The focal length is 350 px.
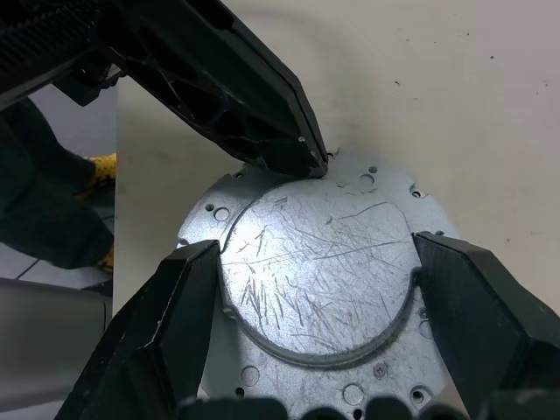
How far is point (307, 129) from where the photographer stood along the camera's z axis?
98 mm

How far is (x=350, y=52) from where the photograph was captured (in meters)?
0.186

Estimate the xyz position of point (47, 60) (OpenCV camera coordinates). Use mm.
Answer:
(-55, -36, 82)

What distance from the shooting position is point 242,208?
107 millimetres

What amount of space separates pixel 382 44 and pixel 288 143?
0.417 ft

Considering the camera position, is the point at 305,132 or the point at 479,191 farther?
the point at 479,191

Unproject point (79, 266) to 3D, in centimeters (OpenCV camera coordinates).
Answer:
(-43.1, 12.3, 75.6)

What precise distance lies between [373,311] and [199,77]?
0.238 feet

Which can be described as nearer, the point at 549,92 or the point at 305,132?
the point at 305,132

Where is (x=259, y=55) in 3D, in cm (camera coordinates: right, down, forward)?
(-0.4, -3.9, 8.5)

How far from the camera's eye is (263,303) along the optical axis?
0.092 metres

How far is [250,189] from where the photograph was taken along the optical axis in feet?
0.363

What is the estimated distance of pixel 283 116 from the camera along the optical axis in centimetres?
8.9

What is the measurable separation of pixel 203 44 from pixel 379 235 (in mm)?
68

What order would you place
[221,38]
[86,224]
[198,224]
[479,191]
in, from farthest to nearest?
[86,224], [479,191], [198,224], [221,38]

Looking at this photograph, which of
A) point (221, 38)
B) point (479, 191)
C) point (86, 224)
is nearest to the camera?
point (221, 38)

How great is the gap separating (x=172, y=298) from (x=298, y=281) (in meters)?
0.038

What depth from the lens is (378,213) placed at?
4.01 inches

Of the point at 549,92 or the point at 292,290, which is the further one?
the point at 549,92

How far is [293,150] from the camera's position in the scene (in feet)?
0.328

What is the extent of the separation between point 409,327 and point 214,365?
0.052m

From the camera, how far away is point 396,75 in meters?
0.175

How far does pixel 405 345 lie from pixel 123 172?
14.4 centimetres
